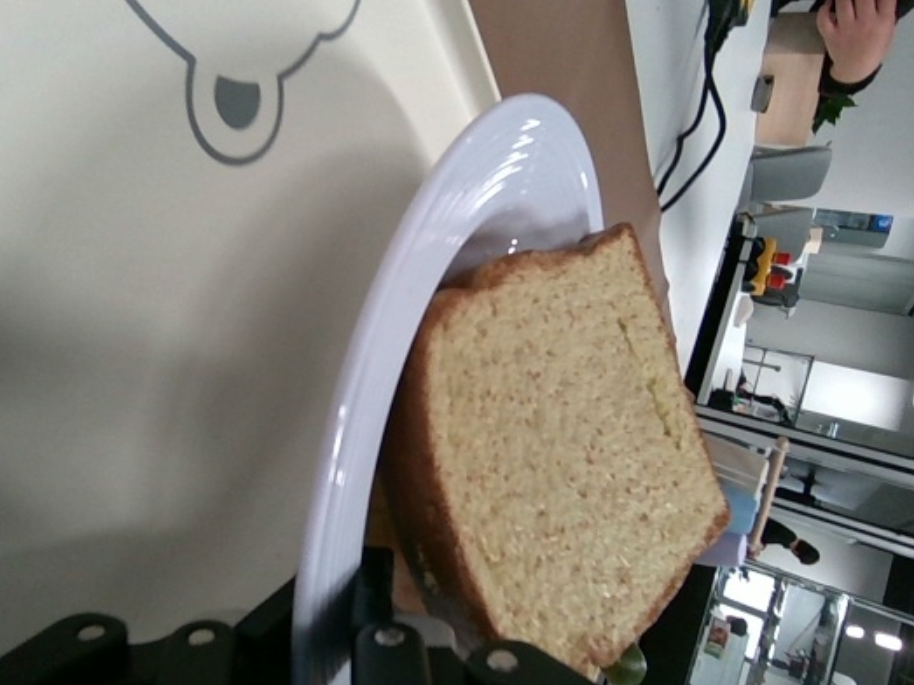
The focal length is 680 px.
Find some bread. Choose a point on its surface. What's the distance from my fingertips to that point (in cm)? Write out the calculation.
Where the fingertips would meet: at (345, 611), depth ≈ 16.4 cm
Bread: at (554, 497), depth ≈ 18.9 cm
Forward = object depth − fingertip depth = 18.9 − 16.4 = 2.5 cm
Right of the fingertips ≈ 5.7 cm
Down from the fingertips ≈ -2.3 cm
Distance = √(forward² + right² + down²) = √(2.5² + 5.7² + (-2.3)²) = 6.6 cm
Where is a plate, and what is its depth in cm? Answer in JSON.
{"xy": [512, 186], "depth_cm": 18.9}
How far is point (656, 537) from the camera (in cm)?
21.7
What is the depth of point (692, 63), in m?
0.69
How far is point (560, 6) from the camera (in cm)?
34.9
